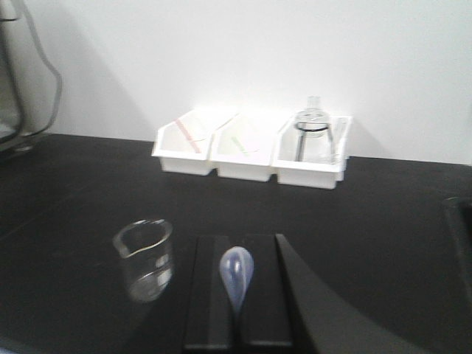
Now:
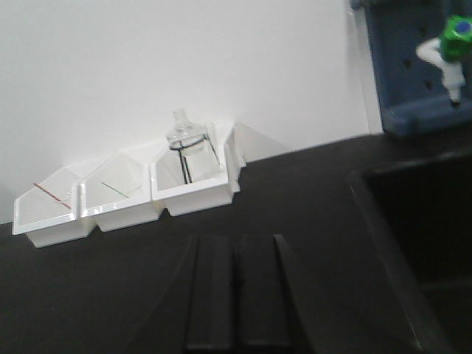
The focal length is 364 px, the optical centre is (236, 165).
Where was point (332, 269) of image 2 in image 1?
[419, 272]
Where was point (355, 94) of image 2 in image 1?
out of view
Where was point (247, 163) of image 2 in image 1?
[351, 156]
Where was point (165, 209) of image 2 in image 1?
[274, 175]
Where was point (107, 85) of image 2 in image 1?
[253, 55]
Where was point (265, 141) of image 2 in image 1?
[373, 143]
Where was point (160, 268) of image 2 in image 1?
[271, 222]
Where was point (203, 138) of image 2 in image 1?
[326, 127]
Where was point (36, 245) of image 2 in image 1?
[163, 169]
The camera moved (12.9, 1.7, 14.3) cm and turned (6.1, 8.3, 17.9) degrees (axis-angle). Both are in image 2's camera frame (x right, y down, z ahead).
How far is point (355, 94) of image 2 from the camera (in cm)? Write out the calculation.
Match in image 1: out of view, so can't triangulate
Estimated depth ≈ 80.3 cm
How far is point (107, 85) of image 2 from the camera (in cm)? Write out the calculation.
Match in image 1: (253, 55)
Lens distortion: small
Corrected for the turn = (253, 55) rotated by (-6.1, -8.3, -17.9) degrees = (173, 103)
Parallax in x = 173 - 107 = 66 px
Pixels from centre = 173 - 236 = -63 px
Depth = (focal length · move right - pixels from centre · move ahead) / parallax = (364 · 12.9 - (-63) · 14.3) / 66 = (4695.6 - (-900.9)) / 66 = 5596.5 / 66 = 84.8 cm
